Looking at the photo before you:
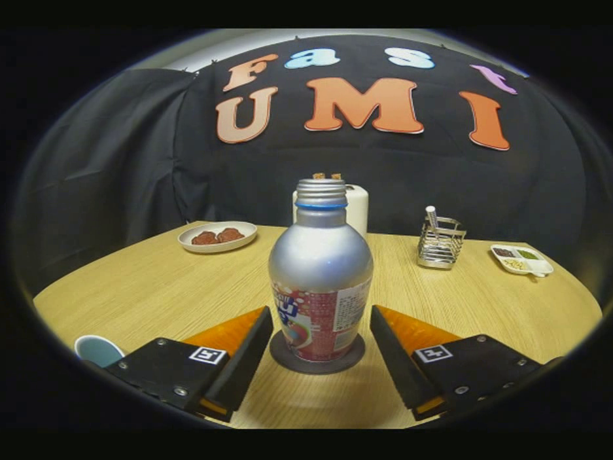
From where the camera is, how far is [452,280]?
280 millimetres

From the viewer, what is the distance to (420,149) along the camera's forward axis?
1.633 ft

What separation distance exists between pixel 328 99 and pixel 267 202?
1.521 ft

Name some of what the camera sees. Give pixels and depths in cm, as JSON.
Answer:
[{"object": "bottle", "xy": [320, 275], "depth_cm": 10.6}, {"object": "table", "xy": [152, 294], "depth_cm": 25.3}]

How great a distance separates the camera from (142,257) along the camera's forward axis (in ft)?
1.259

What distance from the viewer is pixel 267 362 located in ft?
0.520

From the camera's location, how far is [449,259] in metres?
0.315

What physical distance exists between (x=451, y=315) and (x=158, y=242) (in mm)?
691

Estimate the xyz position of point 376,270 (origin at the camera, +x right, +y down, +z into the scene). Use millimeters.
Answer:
(121, 81, 346)

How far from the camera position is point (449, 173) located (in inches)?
19.02

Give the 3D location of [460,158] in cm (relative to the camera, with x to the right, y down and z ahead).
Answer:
(44.2, -24.4, 45.2)

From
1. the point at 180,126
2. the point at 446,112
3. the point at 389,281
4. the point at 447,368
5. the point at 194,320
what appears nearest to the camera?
the point at 447,368

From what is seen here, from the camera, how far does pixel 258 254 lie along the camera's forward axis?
43.3cm

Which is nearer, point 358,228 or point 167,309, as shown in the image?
point 167,309

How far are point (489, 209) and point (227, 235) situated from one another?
0.756m

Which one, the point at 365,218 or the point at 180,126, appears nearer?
the point at 365,218

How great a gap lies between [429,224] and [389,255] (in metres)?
0.120

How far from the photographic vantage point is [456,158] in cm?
45.8
